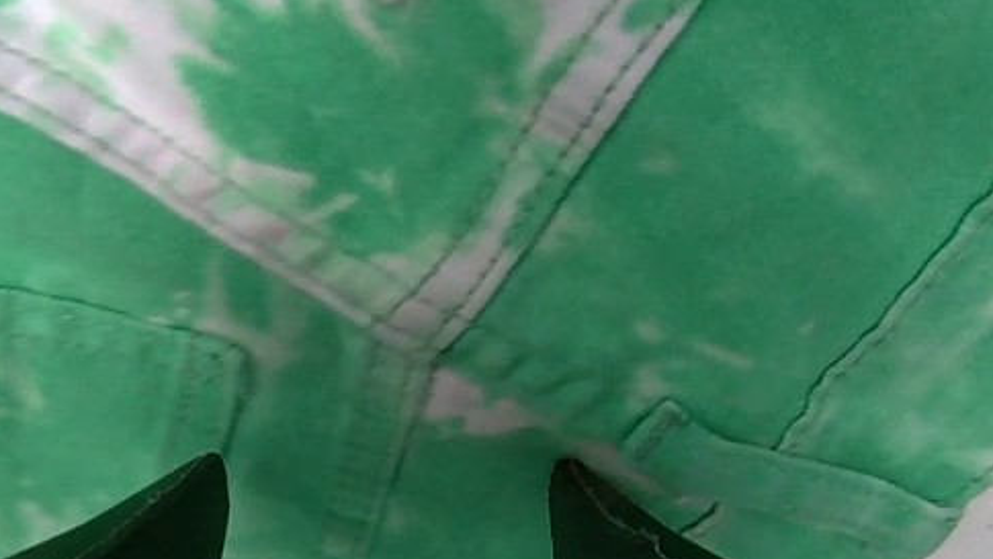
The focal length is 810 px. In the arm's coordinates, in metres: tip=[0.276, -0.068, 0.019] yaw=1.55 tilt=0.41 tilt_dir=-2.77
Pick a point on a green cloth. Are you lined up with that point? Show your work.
Green cloth: pixel (400, 197)
Where the gripper would land: (388, 473)
Offset right in the image ~ 0.004 m
Offset up in the image ~ 0.054 m
Image right, in the arm's axes = (cos(yaw), sin(yaw)) = (cos(1.55), sin(1.55)) = (0.021, 1.000)
Image up, in the arm's axes = (-sin(yaw), cos(yaw)) = (-1.000, 0.021)
Move = offset right * image right + offset up * image up = 0.004 * (0.021, 1.000) + 0.054 * (-1.000, 0.021) = (-0.054, 0.005) m
Goal = tip + move = (0.276, -0.068) + (-0.054, 0.005) = (0.222, -0.063) m
Distance to move = sqrt((-0.054)**2 + 0.005**2) = 0.054 m
Lined up (within 0.02 m)? 0.054 >= 0.02, so no
